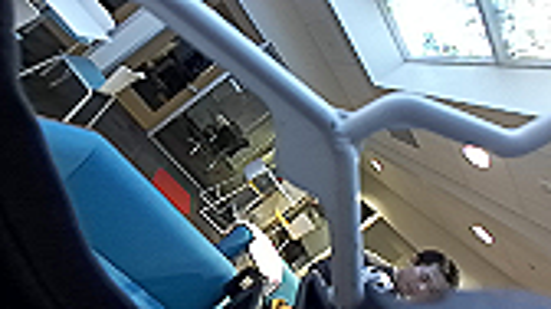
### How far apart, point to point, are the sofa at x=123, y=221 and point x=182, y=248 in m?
0.29

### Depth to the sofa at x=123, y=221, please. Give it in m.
1.28

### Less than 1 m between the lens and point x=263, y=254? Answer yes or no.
no

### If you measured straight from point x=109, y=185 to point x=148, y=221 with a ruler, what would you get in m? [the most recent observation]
0.23

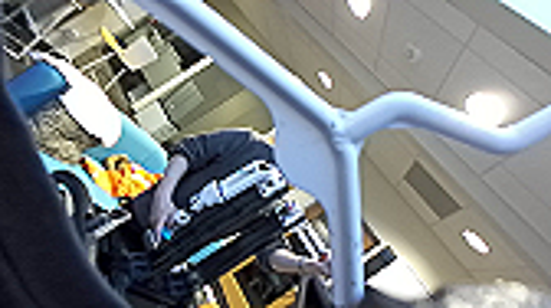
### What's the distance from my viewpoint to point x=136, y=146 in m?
2.03

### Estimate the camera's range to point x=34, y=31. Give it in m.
3.02

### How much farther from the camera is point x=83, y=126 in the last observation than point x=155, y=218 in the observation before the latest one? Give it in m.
0.24

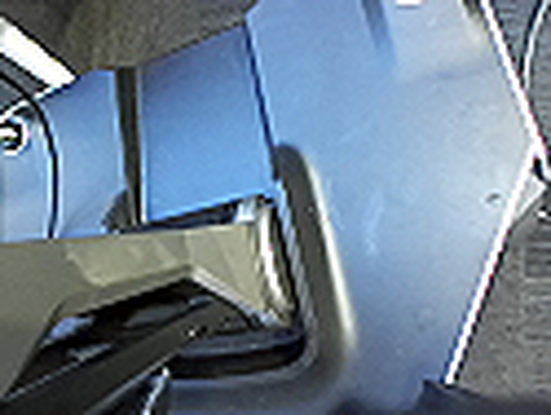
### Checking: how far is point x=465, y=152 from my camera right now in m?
0.39

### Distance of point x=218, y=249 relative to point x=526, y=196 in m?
0.29

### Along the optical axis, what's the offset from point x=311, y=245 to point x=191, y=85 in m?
0.11

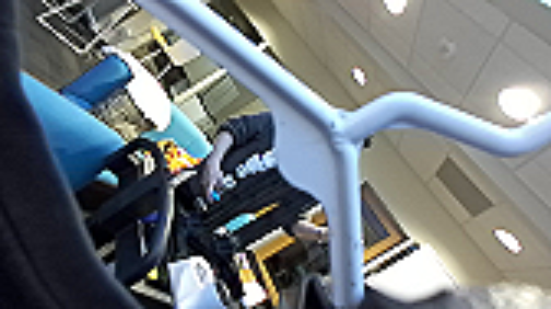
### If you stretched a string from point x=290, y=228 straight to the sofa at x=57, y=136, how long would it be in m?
0.93

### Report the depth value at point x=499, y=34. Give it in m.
1.78

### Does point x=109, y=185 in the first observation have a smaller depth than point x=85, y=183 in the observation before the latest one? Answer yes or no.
no

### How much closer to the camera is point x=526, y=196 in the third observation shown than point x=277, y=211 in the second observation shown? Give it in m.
0.75

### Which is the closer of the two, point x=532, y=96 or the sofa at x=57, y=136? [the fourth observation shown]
sofa at x=57, y=136

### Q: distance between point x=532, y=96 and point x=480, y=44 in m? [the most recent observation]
0.47

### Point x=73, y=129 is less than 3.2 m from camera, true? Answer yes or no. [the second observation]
yes

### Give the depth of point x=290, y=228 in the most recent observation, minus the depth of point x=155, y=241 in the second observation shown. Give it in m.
0.31

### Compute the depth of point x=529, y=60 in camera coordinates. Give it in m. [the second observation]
1.47

